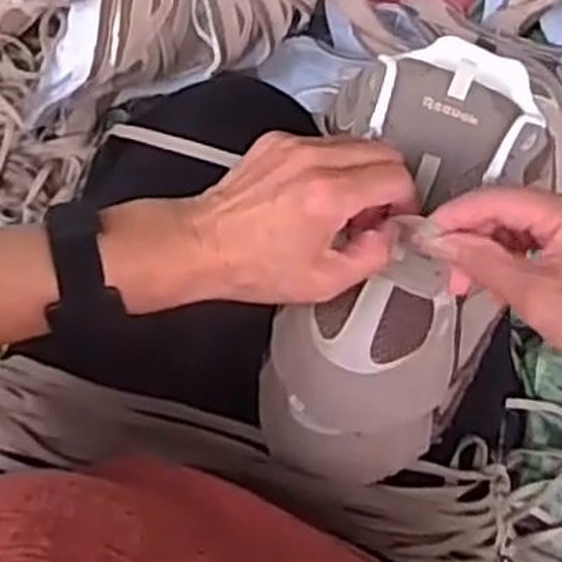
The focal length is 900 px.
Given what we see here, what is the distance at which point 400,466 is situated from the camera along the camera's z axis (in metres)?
0.522

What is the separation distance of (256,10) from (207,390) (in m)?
0.388

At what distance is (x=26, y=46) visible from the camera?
0.925 meters

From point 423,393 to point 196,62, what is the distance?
41.1 cm

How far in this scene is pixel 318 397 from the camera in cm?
50.6

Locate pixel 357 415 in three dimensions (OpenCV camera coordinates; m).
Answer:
(0.042, 0.070, 0.508)

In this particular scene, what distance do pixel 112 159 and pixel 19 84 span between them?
368 millimetres

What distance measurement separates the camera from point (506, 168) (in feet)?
1.672

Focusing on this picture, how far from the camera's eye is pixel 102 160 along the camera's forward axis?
0.599m

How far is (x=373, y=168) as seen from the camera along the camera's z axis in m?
0.450

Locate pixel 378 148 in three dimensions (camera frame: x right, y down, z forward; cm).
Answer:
(5.2, -7.1, 47.3)

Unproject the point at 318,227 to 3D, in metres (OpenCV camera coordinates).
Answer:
(0.019, -0.027, 0.442)

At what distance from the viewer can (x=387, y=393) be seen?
0.502m

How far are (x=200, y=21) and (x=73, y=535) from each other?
1.826 ft

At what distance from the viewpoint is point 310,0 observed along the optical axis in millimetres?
826

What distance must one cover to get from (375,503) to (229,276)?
0.531ft

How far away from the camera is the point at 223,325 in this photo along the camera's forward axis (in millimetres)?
562
